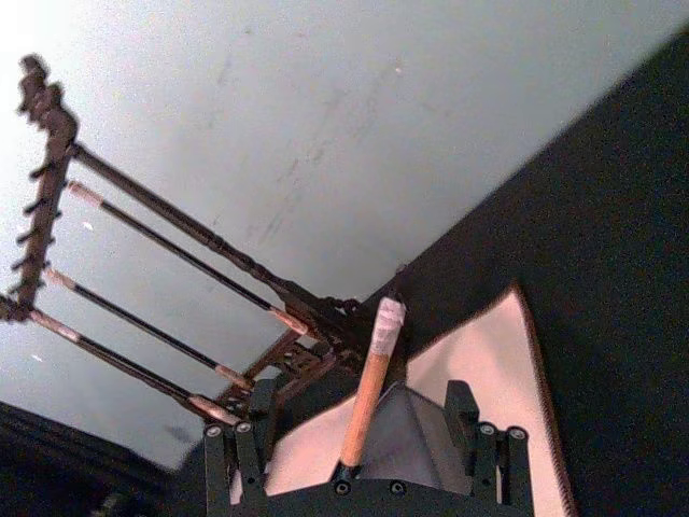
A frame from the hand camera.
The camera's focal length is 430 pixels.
Point to a wall, then give the depth in inches. Not visible? Then just say N/A. Answer: (162, 65), 16 inches
Range to pixel (16, 460)? Roughly is fine. Tell me briefly. Answer: Pixel (16, 460) has a depth from the camera of 37 inches.
How far back from the lens is pixel (112, 442)? Roughly is fine. Tell me briefly. Answer: Looking through the camera, pixel (112, 442) is about 40 inches away.
